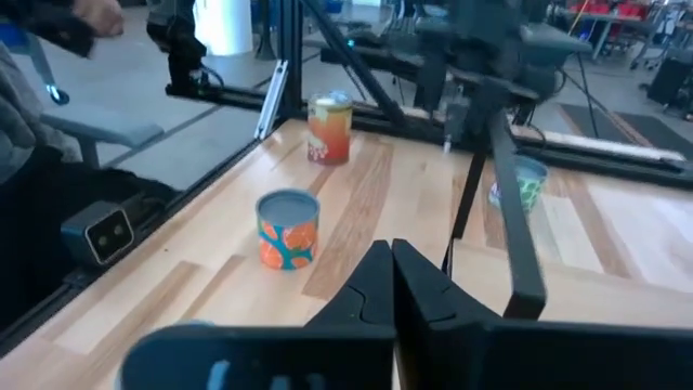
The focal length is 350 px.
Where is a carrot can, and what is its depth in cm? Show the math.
Location: (330, 106)
Endpoints: (329, 164), (331, 92)
Span in pixels = √((331 - 329)² + (164 - 92)²) = 72 px
Actual span ≈ 10.8 cm
Depth = focal length × actual span / span in pixels = 350 × 10.8 / 72 = 52.5 cm
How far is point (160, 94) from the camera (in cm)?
322.6
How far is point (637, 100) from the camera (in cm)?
446.2
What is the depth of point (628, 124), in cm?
369.2
